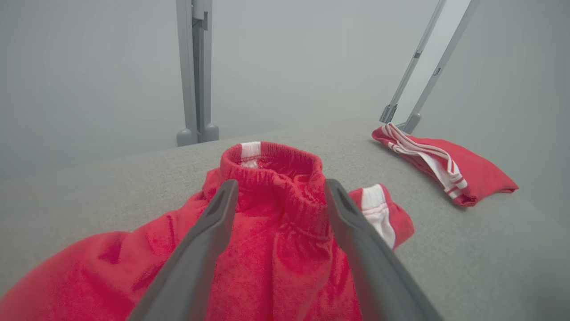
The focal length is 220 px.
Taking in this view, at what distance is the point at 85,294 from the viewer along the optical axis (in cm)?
10.7

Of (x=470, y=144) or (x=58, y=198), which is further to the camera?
(x=470, y=144)

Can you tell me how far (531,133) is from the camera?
2.119 ft

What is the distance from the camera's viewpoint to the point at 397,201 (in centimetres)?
26.1

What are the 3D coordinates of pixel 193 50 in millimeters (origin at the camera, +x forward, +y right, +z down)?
(491, -204, -236)

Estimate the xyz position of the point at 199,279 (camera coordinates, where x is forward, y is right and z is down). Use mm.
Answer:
(63, -24, 36)

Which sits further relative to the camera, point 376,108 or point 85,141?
point 376,108

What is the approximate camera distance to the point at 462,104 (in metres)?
0.820

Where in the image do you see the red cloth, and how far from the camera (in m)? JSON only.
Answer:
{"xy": [276, 249], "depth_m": 0.114}

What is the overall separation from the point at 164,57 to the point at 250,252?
1.570 ft

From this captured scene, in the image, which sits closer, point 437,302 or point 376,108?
point 437,302

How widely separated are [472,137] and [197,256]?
1.023 meters

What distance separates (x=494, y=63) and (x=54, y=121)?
1215 mm

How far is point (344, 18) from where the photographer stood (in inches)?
26.10

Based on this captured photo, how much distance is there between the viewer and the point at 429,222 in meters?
0.241

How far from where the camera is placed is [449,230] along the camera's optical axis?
0.782 feet

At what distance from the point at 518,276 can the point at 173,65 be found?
62.8cm

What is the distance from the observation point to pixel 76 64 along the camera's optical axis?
366mm
